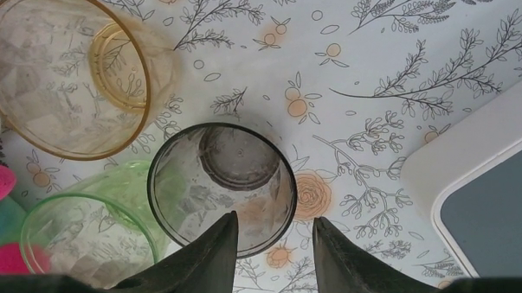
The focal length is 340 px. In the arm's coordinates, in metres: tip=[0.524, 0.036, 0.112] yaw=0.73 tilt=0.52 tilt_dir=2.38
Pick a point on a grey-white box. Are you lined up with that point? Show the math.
Grey-white box: pixel (493, 180)
Where the gripper would land: (282, 160)
Offset right in the picture ≈ 0.114 m
Offset up in the picture ≈ 0.008 m (measured in the arm's xy plane; from this camera angle, the point appears below the landing spot)
Picture right, in the arm's axes = (cos(yaw), sin(yaw)) = (cos(0.73), sin(0.73)) = (0.745, 0.667)
Picture up, in the arm's axes = (-sin(yaw), cos(yaw)) = (-0.667, 0.745)
Move = offset right × picture right + offset up × picture up = 0.114 × (0.745, 0.667) + 0.008 × (-0.667, 0.745) = (0.080, 0.082) m
Target = tip + move = (0.524, 0.036) + (0.080, 0.082) = (0.604, 0.118) m
Length of the move = √(0.080² + 0.082²) = 0.115 m
Lined up (within 0.02 m)? 0.115 ≥ 0.02, so no
